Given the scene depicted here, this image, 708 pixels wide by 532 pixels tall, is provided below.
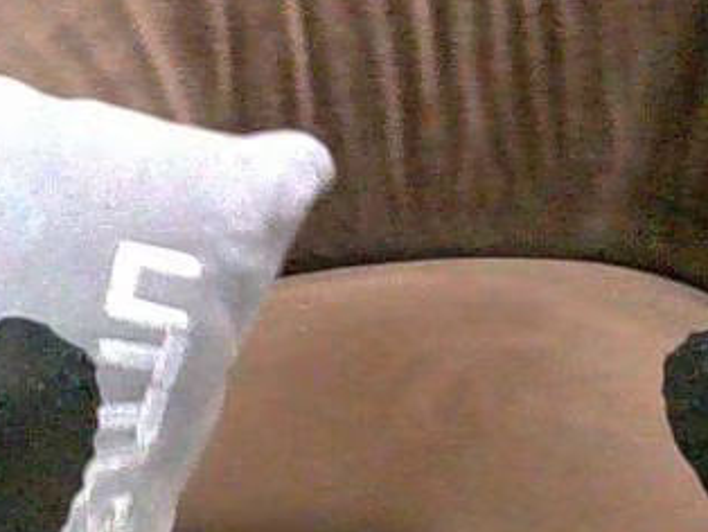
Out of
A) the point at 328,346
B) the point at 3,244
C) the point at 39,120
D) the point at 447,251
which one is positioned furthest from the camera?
the point at 447,251

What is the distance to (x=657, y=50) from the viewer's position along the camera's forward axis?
0.671m

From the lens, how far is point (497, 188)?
71.7 cm

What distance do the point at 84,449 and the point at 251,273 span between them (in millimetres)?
143

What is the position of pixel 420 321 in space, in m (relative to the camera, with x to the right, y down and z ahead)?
(0.047, 0.040, 0.663)

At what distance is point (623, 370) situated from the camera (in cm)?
61.3

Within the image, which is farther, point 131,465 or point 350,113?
point 350,113

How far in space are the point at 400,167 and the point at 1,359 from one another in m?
0.624

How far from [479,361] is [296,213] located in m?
0.375

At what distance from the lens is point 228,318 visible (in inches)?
9.30

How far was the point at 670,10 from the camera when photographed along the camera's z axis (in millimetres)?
662

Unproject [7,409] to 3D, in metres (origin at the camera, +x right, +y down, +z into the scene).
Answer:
(-0.031, 0.013, 0.078)

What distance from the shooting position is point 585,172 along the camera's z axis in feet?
2.330

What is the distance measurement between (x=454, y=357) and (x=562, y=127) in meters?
0.204

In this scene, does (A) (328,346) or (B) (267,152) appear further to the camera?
(A) (328,346)

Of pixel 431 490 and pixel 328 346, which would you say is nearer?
pixel 431 490

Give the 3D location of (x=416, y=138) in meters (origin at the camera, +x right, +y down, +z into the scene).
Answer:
(0.046, -0.096, 0.697)

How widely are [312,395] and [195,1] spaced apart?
0.950 ft

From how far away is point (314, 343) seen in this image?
2.106ft

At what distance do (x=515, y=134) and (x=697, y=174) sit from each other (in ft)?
0.445

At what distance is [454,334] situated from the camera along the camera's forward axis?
64.7cm

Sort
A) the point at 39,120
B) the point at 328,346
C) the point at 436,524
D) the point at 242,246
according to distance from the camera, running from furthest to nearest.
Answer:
the point at 328,346
the point at 436,524
the point at 242,246
the point at 39,120

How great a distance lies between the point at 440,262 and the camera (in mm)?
743
